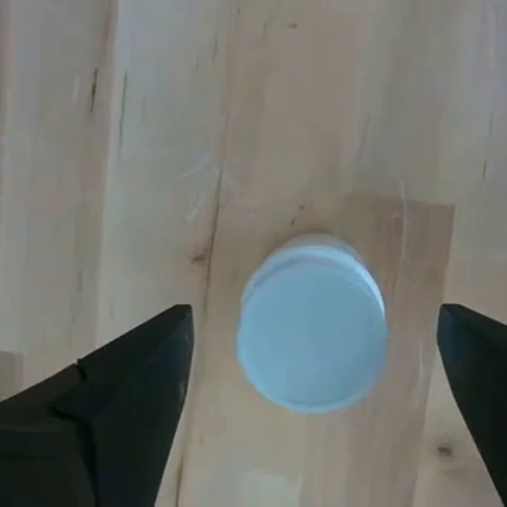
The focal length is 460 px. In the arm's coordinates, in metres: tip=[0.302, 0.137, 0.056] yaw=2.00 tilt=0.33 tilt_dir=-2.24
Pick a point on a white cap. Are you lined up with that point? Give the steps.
White cap: at (311, 324)
Going straight down, the gripper lands at: (328, 330)
Error right in the image ≈ -0.004 m
Error up in the image ≈ 0.002 m
Image right, in the arm's axes = (cos(yaw), sin(yaw)) = (cos(2.00), sin(2.00)) = (-0.416, 0.909)
Image up, in the arm's axes = (-sin(yaw), cos(yaw)) = (-0.909, -0.416)
Move = error right × image right + error up × image up = -0.004 × (-0.416, 0.909) + 0.002 × (-0.909, -0.416) = (0.000, -0.004) m
Goal = tip + move = (0.302, 0.137) + (0.000, -0.004) = (0.302, 0.133) m
Distance to move = √(0.000² + (-0.004)²) = 0.004 m
Lined up (within 0.02 m)? 0.004 < 0.02, so yes
